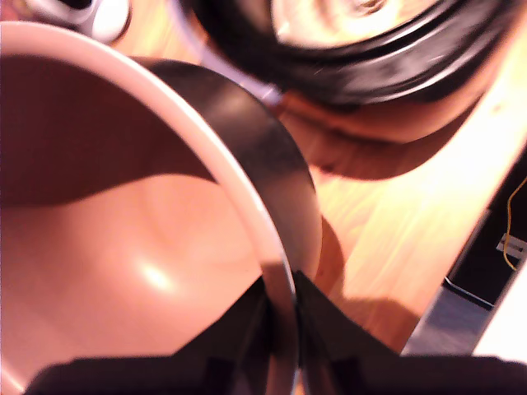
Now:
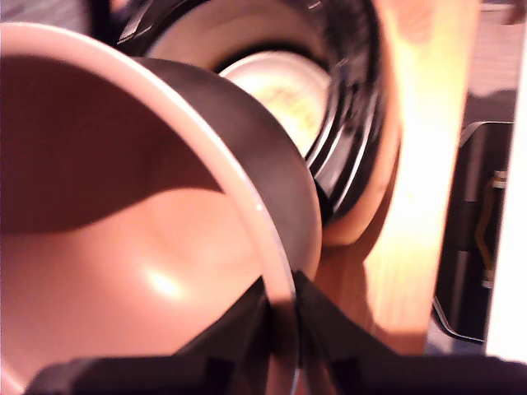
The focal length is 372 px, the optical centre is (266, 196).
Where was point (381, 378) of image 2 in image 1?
on the gripper
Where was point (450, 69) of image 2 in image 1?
out of view
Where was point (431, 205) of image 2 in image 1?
[509, 131]
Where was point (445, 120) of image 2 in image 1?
out of view
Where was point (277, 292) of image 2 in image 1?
moved
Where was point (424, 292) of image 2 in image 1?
[467, 217]
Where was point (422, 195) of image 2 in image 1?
[502, 118]
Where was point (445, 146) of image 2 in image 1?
out of view
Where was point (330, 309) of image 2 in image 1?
on the gripper
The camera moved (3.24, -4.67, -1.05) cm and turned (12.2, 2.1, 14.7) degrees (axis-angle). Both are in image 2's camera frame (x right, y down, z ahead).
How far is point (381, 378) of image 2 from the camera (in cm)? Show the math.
Same point in image 1: it moves with the camera, so can't triangulate
Estimated depth ≈ 5.3 cm
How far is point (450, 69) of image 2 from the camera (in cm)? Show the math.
Same point in image 1: out of view, so can't triangulate
Estimated depth ≈ 36.6 cm
